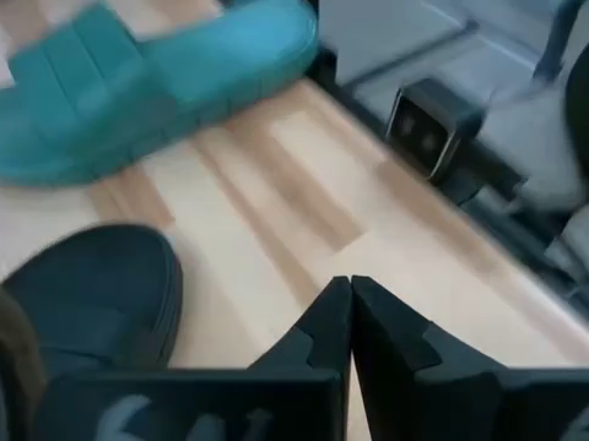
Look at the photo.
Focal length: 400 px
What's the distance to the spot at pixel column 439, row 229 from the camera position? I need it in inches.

9.3 inches

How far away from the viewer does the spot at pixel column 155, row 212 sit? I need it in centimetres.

25.4 centimetres

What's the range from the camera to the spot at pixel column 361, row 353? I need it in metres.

0.084 metres

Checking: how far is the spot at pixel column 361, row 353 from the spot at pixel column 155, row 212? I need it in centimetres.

20.1 centimetres

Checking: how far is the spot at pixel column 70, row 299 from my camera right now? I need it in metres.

0.190 metres

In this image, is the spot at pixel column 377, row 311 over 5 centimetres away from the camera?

yes

